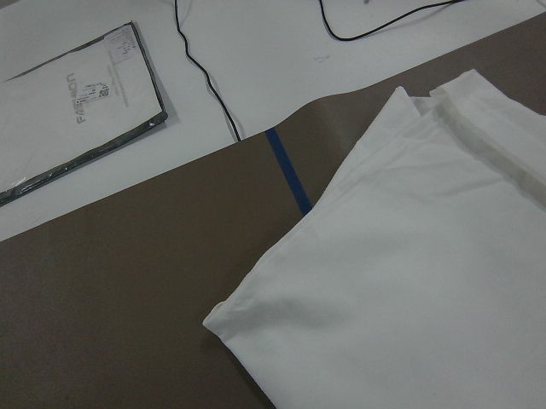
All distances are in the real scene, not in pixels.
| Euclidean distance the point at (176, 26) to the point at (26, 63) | 28.3 cm |
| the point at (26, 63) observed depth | 70.1 cm |
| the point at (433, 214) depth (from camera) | 30.4 cm |
